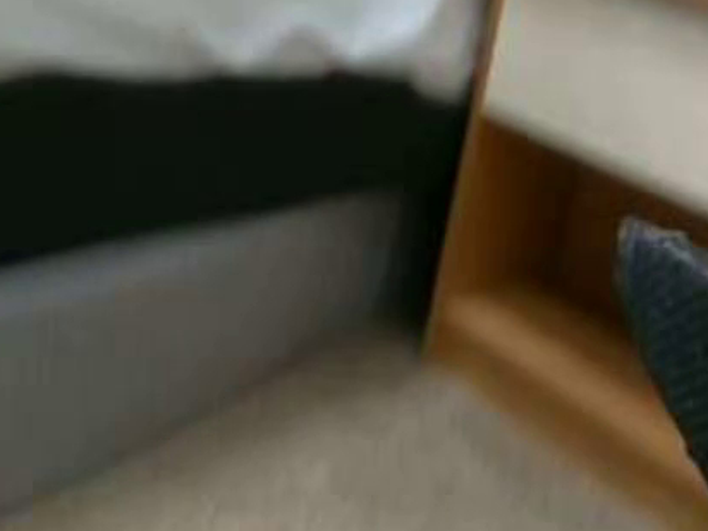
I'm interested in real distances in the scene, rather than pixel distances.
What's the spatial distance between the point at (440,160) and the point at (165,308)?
~42.8 centimeters

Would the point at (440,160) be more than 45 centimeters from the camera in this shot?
yes

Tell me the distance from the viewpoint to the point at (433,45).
~94.7 centimeters

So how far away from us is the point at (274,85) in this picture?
~83.1 centimeters

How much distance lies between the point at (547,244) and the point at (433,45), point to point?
~38.4 centimeters

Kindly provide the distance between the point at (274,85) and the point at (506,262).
~47.5 centimeters

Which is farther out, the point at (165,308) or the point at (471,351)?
the point at (471,351)

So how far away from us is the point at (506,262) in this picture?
~119.3 centimeters

